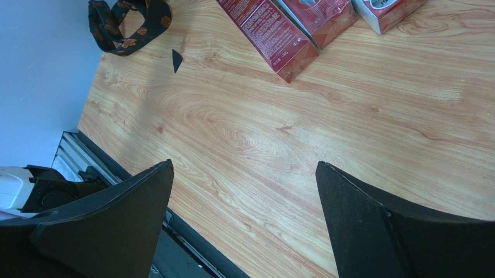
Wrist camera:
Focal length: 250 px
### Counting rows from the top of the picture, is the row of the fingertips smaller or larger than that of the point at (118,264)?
smaller

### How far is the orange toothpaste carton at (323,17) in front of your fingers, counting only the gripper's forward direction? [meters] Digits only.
0.21

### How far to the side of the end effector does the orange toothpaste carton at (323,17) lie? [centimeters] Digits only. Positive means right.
9

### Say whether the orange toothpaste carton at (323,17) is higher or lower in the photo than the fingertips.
higher

